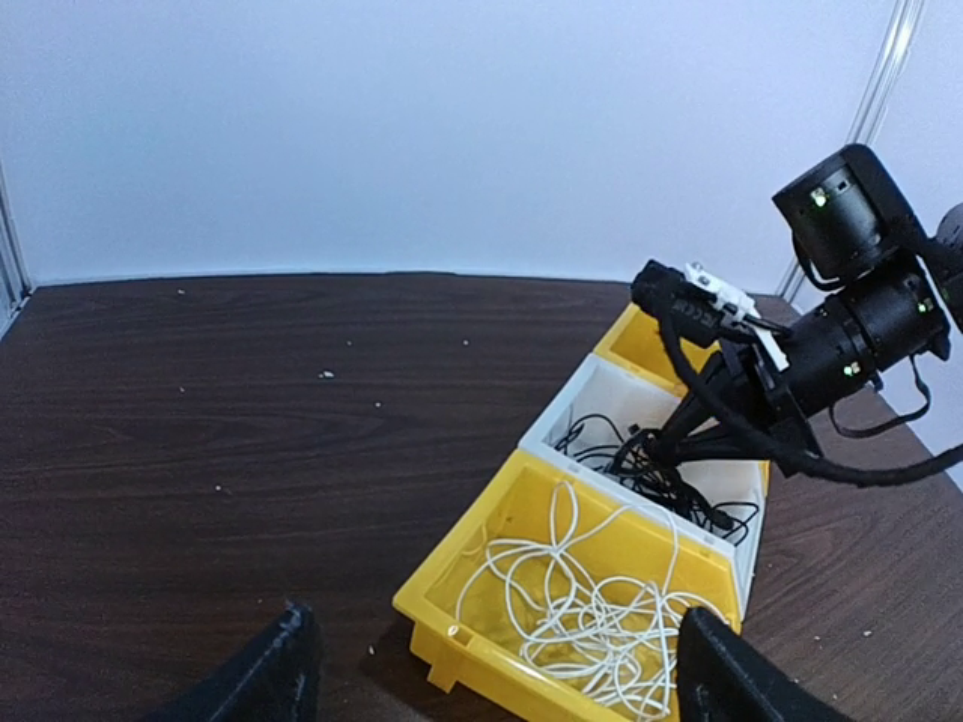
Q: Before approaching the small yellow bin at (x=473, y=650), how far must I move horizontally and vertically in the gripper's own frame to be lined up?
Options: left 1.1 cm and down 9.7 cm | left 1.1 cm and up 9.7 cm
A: left 1.1 cm and down 9.7 cm
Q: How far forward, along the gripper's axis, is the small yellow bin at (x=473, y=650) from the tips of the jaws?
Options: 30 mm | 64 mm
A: 64 mm
